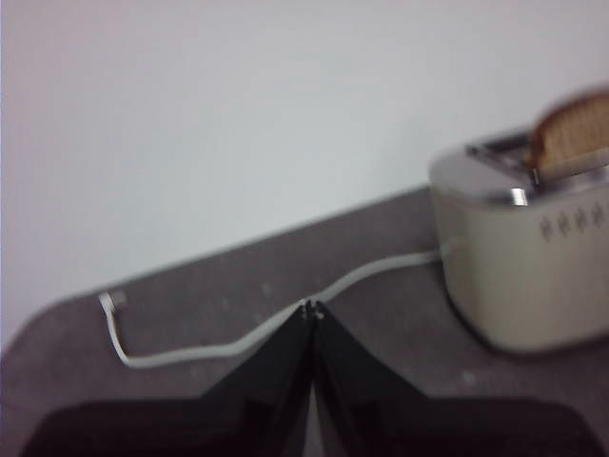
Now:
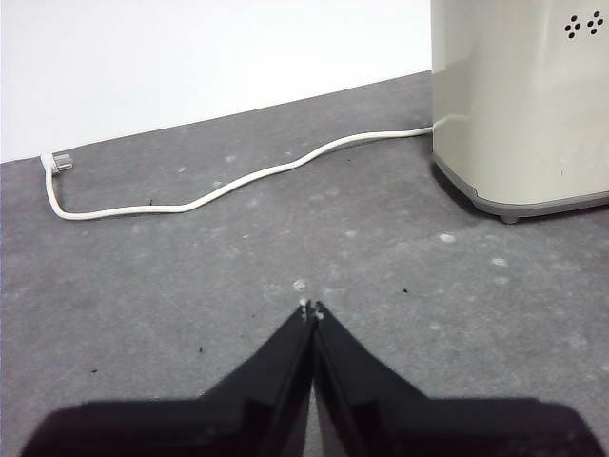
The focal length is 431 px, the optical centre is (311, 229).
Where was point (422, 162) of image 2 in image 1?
[439, 292]
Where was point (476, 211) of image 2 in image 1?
[491, 349]
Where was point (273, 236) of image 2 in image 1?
hidden
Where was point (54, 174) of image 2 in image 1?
[113, 314]
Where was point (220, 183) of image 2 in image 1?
[261, 317]
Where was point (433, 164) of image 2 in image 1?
[449, 297]
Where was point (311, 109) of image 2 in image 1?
[332, 230]
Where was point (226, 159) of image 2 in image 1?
[264, 290]
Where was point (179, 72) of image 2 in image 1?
[215, 209]
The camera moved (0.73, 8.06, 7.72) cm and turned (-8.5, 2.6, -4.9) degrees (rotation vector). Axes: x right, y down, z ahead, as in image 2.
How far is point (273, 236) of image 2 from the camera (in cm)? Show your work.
Same point in image 1: hidden, so can't triangulate
Depth by eye ≈ 39.6 cm
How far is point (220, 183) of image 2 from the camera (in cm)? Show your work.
Same point in image 1: (261, 317)
Lens distortion: small
Corrected for the turn = (261, 317) rotated by (8.5, -2.6, 4.9) degrees = (238, 247)
Shift in y = 247 - 183 = 64 px
Pixels from centre = 247 - 229 = 18 px
Depth = (focal length × move down - pixels from centre × move ahead) / shift = (431 × 8.06 - 18 × 7.72) / 64 = (3473.86 - 138.96) / 64 = 3334.9 / 64 = 52.1 cm
